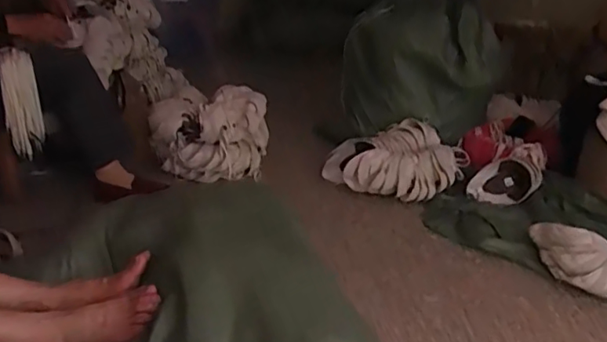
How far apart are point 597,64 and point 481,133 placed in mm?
440

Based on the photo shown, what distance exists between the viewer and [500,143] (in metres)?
2.101

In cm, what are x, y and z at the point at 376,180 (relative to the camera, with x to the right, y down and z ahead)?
(21.3, 2.8, 167.2)

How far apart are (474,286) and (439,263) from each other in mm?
125

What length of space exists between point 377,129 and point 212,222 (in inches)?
41.85

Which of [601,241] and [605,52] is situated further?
[605,52]

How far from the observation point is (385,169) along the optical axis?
1.686 m

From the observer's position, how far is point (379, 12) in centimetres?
181.5

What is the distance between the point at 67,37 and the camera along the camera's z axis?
134.1cm

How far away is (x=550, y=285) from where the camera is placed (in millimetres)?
1447

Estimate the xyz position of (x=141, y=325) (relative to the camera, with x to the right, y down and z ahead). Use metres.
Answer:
(-0.247, 0.235, 0.870)

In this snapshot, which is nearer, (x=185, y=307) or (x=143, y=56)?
(x=185, y=307)

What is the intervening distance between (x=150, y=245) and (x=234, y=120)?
69.3 centimetres

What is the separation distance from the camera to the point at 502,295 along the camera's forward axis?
4.552 ft

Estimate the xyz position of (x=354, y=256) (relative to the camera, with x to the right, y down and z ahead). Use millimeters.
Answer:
(140, 237, 1589)

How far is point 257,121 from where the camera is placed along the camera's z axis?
1.706m

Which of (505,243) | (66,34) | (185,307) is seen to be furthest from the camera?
(505,243)

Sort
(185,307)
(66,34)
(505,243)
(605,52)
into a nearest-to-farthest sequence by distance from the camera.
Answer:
1. (185,307)
2. (66,34)
3. (505,243)
4. (605,52)

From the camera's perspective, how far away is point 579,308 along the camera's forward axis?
137.6 cm

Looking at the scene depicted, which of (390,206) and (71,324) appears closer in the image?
(71,324)

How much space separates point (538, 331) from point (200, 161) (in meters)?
0.965

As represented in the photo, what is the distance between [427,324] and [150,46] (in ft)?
3.608

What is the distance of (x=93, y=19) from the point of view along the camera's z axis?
1.253 meters
